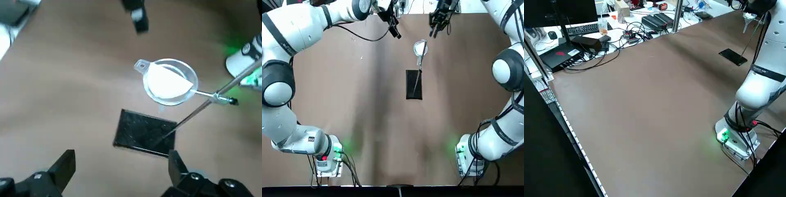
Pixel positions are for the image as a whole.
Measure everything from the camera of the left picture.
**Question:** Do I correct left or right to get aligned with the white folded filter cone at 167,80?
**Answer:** Right.

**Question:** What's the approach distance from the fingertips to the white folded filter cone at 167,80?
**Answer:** 12.4 cm.

